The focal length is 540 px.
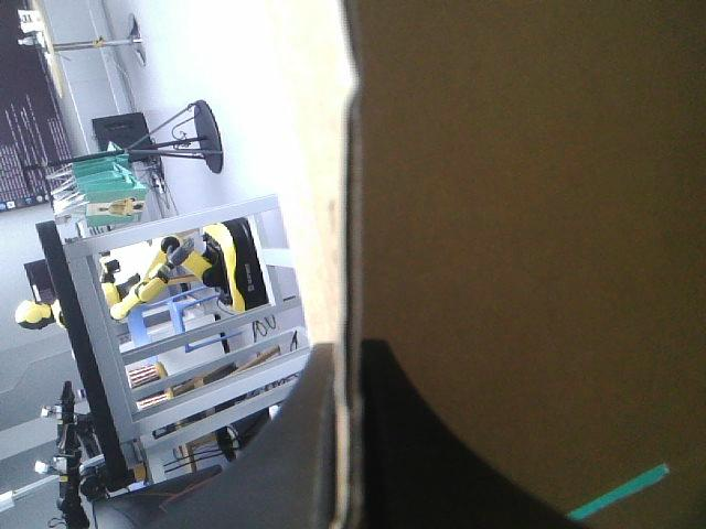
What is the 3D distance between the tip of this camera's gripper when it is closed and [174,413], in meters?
1.991

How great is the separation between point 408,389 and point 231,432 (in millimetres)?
2323

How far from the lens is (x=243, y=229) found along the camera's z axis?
343.6cm

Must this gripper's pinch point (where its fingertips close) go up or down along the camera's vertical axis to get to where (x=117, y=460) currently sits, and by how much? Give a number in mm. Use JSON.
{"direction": "down", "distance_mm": 691}

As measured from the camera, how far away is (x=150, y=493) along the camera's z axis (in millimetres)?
1578

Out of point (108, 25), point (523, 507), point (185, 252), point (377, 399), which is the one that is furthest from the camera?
point (108, 25)

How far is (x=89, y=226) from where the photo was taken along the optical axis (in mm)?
3734

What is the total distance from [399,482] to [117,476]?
200.8cm

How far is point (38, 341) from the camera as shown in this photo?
3894mm

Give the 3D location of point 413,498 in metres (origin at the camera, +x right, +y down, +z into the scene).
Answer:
(0.007, 0.030, 0.063)

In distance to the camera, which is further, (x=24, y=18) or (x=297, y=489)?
(x=24, y=18)

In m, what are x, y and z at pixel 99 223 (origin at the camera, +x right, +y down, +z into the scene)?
(-1.707, -0.098, 3.780)

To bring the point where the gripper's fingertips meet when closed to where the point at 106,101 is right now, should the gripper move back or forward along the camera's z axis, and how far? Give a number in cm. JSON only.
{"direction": "forward", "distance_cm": 490.7}

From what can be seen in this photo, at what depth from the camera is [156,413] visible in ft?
6.206

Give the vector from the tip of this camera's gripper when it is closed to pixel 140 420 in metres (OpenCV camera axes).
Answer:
(-0.705, 0.592, 1.748)

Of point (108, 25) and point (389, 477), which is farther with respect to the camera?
point (108, 25)

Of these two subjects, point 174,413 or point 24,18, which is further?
point 24,18

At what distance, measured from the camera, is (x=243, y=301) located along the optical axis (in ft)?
11.209

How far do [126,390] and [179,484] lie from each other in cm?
42.6

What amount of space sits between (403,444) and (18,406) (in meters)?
4.345

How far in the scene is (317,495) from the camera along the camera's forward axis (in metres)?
0.064

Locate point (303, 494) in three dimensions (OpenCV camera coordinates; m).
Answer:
(-0.005, 0.030, 0.064)

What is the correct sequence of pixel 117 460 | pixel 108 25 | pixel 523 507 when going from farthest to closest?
pixel 108 25, pixel 117 460, pixel 523 507

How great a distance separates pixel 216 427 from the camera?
80.03 inches

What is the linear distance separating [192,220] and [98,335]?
520 millimetres

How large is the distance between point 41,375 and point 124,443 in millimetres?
2335

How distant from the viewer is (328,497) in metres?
0.065
